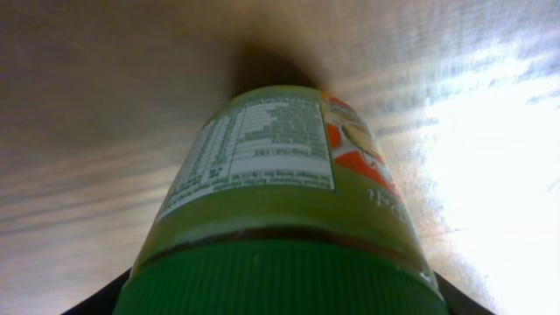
<question>Given 58 mm, is the spot at (x=417, y=171) nearer the camera than that?</question>
<answer>Nope.</answer>
<question>Tell me the distance from the viewpoint to the spot at (x=21, y=182). [millimetres] Number only.</question>
<answer>144</answer>
<question>Which is closest to the camera between the spot at (x=483, y=213) and the spot at (x=390, y=139)?</question>
<answer>spot at (x=390, y=139)</answer>
<question>Does the spot at (x=403, y=80) appear deeper in the image than the spot at (x=534, y=198)?</question>
<answer>Nope.</answer>
